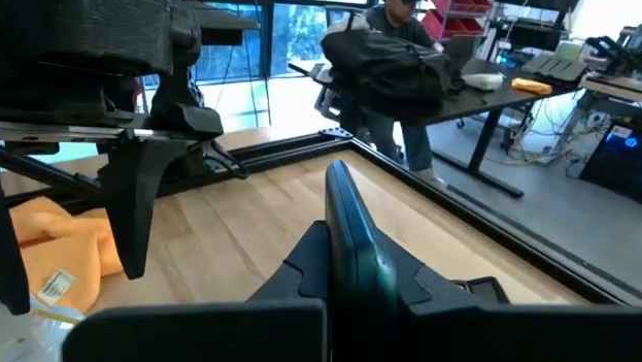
- I'm trying to figure out if the spot at (x=628, y=228) or the spot at (x=232, y=205) is closer to the camera. Which?
- The spot at (x=232, y=205).
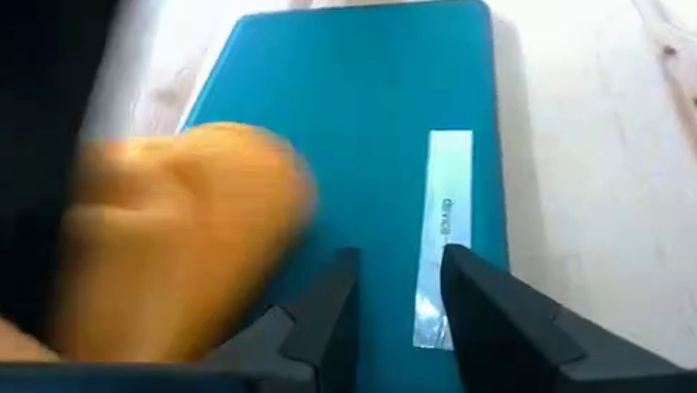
- I'm trying to figure out if the spot at (x=532, y=239) or the teal tablet at (x=370, y=116) is closer to the camera. Which?
- The spot at (x=532, y=239).
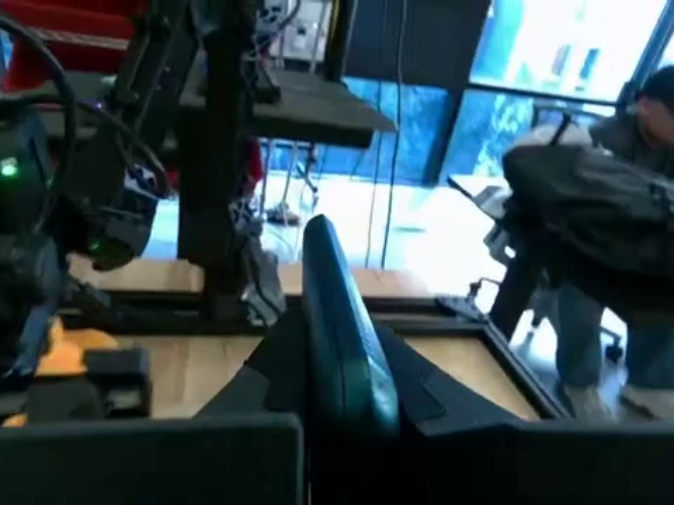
- I'm trying to figure out if the thin dark slab at (x=337, y=335) or the spot at (x=608, y=288) is closer to the camera. Which?
- The thin dark slab at (x=337, y=335).
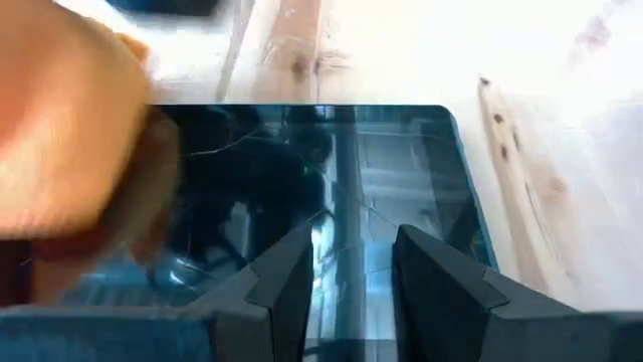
- I'm trying to figure out if the spot at (x=360, y=206) or the spot at (x=163, y=129) is closer to the camera. Which?
- The spot at (x=360, y=206).
